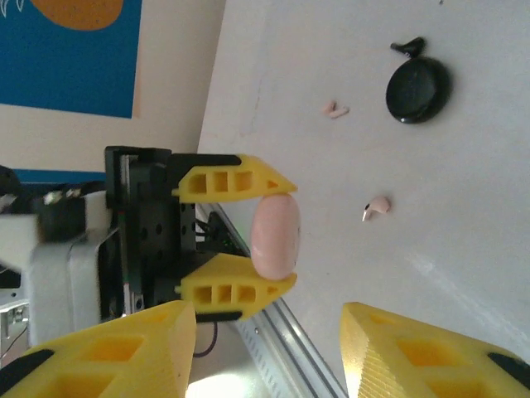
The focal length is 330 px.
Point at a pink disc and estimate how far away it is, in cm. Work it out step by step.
Position in the image: (275, 225)
Opposite edges: (275, 196), (275, 279)
Size in the image = 279 − 196 = 83 px
True size ≈ 4.4 cm
Depth = focal length × true size / size in the image = 330 × 4.4 / 83 = 17.5 cm
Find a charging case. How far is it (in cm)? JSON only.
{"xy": [418, 89], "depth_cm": 23.7}
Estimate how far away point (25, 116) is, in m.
0.58
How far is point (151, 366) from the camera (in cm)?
6.1
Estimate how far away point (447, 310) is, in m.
0.24
